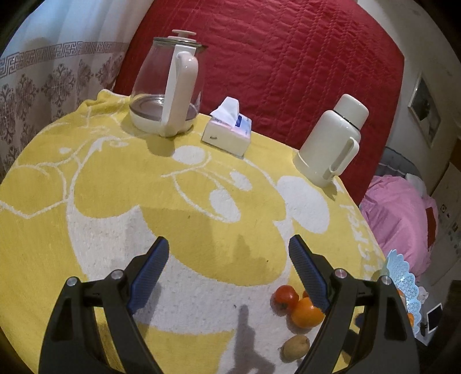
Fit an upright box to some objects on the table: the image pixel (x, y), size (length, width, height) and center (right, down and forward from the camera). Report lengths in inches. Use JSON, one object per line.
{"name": "red tomato", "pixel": [285, 296], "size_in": [1.2, 0.7, 1.0], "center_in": [2.2, 4.8, 6.2]}

